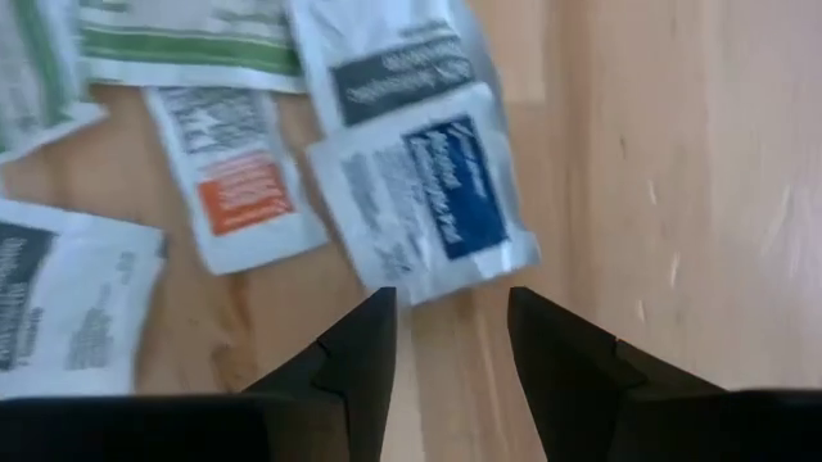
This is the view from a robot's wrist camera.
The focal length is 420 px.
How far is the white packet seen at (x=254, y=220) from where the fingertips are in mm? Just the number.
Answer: 59
